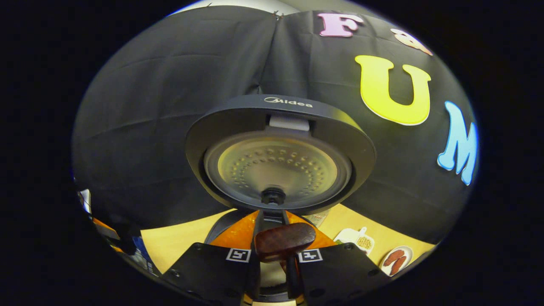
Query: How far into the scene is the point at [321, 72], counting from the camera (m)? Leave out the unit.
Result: 0.556
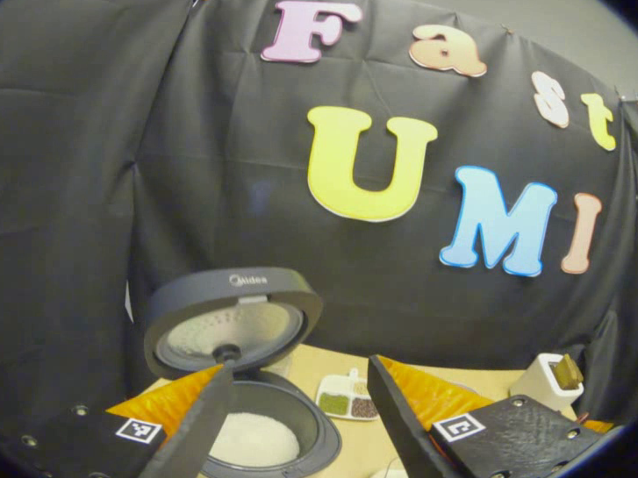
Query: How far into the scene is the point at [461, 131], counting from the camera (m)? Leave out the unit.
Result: 0.685
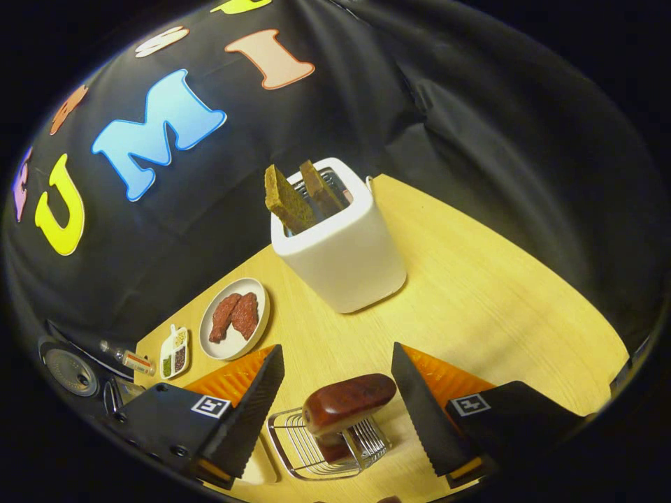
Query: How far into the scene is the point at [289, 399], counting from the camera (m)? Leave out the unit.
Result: 0.238
